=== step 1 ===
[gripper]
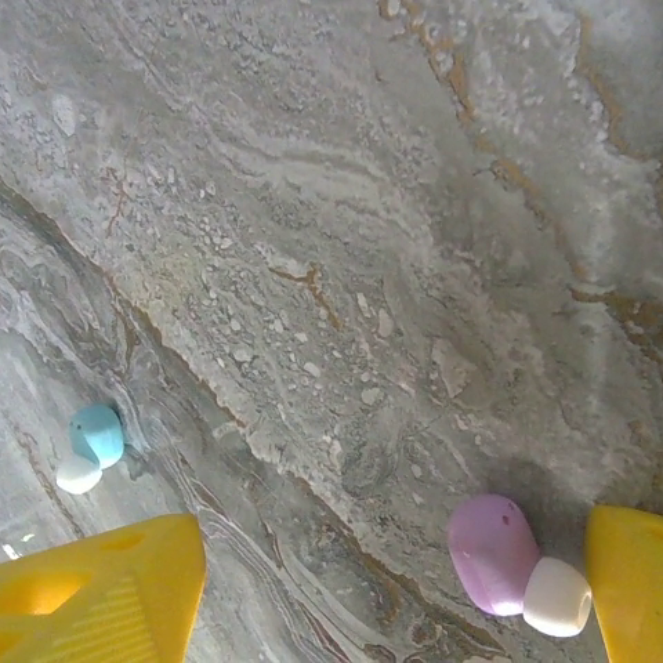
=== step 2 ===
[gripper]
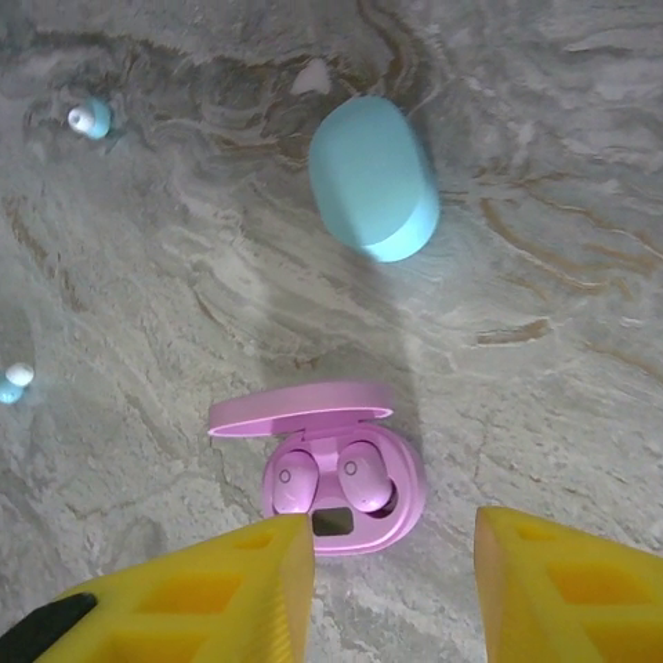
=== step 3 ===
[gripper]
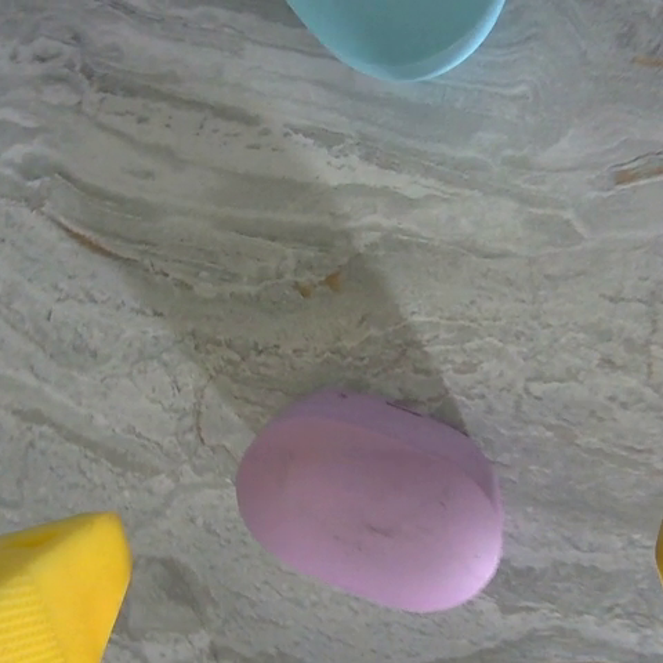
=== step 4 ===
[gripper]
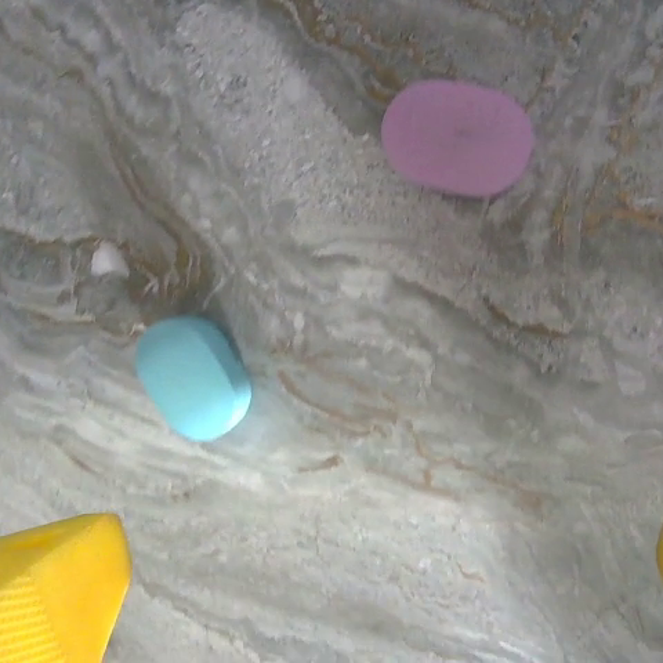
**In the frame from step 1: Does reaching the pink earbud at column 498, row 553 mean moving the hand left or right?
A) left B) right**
B

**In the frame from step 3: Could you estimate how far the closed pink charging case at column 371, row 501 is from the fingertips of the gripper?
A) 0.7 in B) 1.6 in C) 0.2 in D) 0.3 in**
A

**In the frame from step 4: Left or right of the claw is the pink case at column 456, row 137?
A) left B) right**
B

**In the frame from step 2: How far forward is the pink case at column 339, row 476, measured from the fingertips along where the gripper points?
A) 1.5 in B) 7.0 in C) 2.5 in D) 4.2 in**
C

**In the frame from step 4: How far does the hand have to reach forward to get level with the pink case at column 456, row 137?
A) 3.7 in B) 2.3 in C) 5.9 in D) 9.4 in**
C

